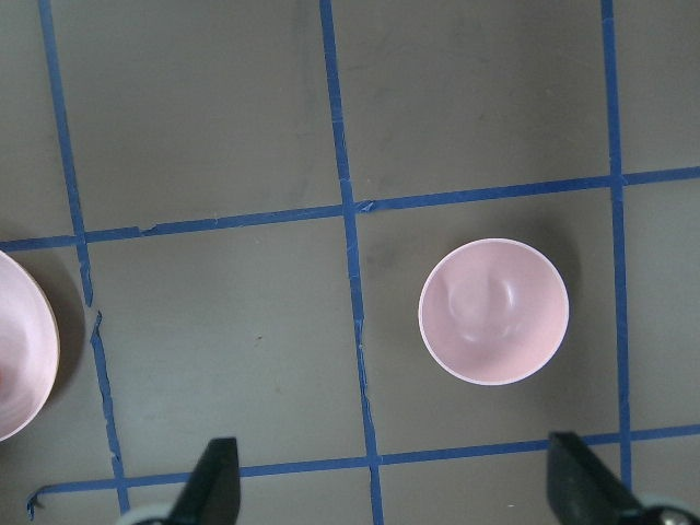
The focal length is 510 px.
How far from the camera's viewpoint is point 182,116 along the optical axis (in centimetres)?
43.7

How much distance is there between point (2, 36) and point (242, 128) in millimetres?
219

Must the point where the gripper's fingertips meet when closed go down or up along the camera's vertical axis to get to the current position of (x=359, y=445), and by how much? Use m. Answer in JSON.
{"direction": "down", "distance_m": 0.112}

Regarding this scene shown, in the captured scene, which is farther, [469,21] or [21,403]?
[21,403]

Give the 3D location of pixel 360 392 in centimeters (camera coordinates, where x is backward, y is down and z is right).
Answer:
(-46.7, 11.8, 0.8)

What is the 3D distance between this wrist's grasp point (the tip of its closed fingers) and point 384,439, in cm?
33.0

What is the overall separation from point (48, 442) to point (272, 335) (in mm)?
239

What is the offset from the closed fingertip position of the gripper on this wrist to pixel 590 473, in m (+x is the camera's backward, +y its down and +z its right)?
(0.040, -0.008, 0.045)

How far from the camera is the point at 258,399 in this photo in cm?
46.9

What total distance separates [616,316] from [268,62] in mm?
378

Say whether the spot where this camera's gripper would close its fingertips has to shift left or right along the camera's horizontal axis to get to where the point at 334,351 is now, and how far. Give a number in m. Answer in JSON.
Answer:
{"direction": "left", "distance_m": 0.028}

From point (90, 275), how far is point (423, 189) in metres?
0.31

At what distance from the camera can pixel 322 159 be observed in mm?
440

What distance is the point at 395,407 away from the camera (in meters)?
0.47

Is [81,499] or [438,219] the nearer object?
[438,219]

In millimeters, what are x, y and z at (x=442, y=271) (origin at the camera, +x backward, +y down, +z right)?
(-437, 7, 78)

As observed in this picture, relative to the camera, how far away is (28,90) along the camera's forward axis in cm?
43.7

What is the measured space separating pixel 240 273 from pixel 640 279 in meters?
0.36

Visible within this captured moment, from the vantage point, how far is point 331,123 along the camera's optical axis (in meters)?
0.44

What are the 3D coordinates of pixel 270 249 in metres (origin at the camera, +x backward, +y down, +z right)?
(-0.451, -0.013, -0.072)

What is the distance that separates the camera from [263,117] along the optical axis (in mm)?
436

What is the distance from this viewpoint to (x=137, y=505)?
1.591 feet

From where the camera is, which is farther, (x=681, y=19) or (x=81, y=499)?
(x=81, y=499)

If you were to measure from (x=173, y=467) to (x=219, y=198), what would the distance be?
258mm

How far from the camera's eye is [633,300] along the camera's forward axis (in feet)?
1.48
